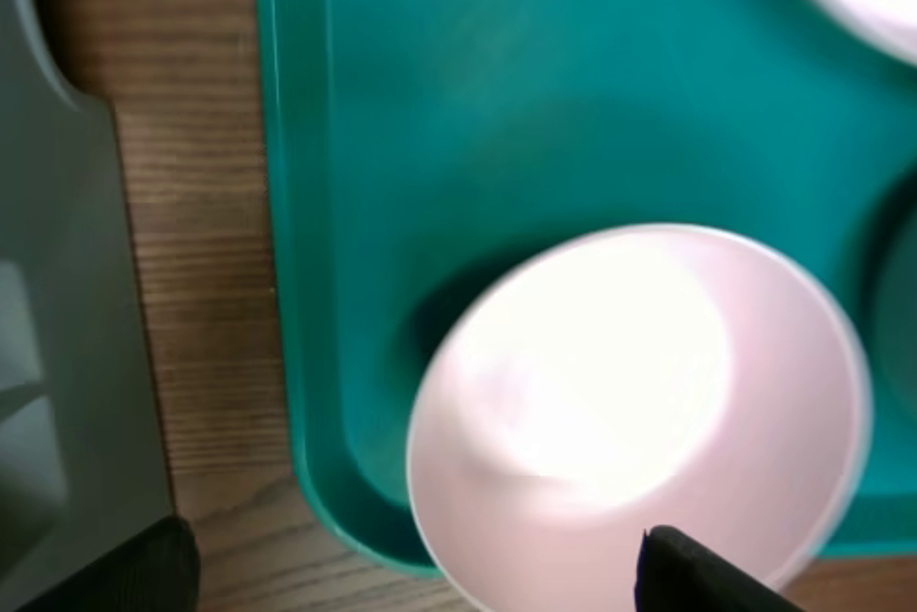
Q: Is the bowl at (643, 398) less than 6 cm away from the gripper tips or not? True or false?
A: false
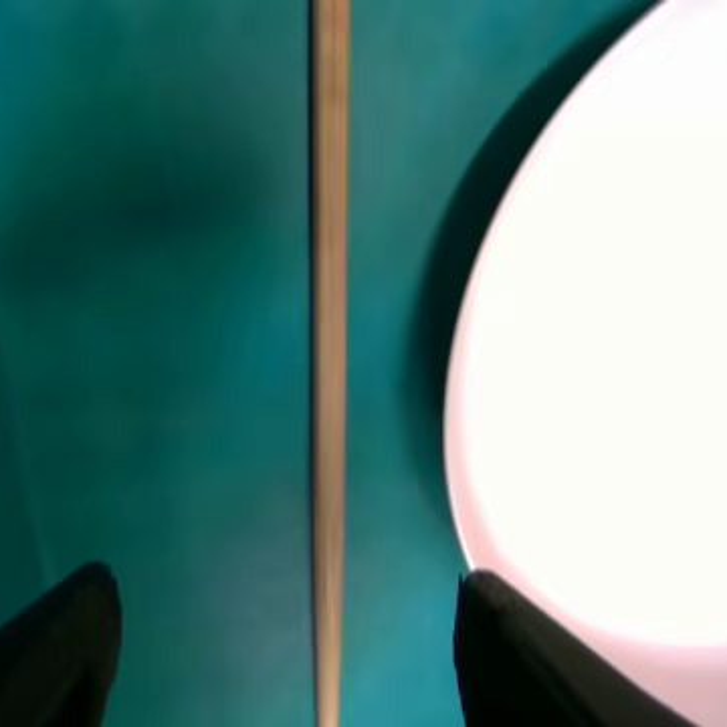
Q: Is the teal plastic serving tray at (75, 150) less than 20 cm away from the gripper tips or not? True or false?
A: true
